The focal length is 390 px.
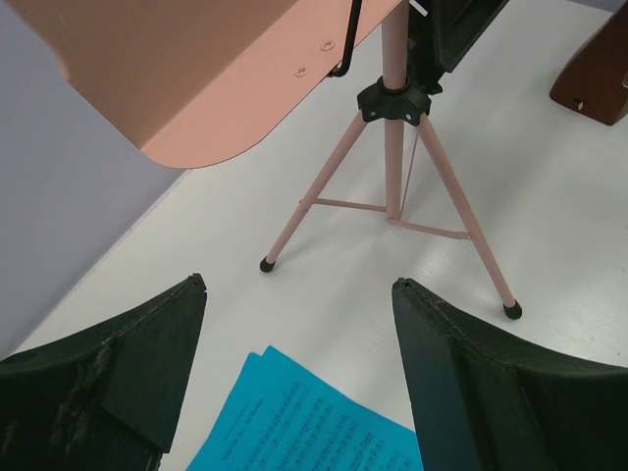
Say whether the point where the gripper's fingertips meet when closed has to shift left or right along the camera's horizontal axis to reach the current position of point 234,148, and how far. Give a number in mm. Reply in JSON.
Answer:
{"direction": "left", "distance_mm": 22}

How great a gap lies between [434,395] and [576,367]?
0.150 ft

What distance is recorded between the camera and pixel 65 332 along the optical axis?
0.60 metres

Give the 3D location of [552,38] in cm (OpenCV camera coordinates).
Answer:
(41.6, -35.4, 66.8)

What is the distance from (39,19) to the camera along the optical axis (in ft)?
0.34

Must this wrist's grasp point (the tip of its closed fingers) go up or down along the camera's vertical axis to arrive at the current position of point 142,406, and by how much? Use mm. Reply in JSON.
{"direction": "down", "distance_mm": 24}

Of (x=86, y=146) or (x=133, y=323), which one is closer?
(x=133, y=323)

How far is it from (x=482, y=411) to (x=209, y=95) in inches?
5.07

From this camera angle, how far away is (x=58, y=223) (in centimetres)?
55.7

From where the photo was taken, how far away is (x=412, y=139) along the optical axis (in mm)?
632

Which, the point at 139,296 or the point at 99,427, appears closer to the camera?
the point at 99,427

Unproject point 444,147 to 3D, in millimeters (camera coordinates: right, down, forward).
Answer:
(206, -148, 613)

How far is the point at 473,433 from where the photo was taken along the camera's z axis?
79mm

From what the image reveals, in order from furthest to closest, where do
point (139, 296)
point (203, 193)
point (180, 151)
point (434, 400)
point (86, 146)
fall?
point (203, 193) → point (139, 296) → point (86, 146) → point (180, 151) → point (434, 400)

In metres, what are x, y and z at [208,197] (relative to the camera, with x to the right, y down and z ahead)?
(-0.184, -0.072, 0.655)

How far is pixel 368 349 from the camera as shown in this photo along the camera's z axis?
50.4 centimetres

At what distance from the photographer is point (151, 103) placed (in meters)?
0.13

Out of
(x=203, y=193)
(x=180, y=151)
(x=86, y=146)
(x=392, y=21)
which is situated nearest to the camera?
(x=180, y=151)

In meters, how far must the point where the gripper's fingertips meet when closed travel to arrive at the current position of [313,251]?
0.43

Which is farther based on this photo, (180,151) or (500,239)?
(500,239)

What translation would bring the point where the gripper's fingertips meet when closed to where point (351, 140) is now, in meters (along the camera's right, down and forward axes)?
(0.041, -0.116, 0.227)

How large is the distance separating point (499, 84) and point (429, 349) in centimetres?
67.5

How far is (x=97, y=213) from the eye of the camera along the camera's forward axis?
23.57 inches

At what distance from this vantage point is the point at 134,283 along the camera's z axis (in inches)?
24.04

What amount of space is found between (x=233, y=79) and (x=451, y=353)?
0.382 feet

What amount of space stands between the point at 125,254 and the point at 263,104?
0.59 meters

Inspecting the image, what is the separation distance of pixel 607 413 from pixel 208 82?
142 millimetres
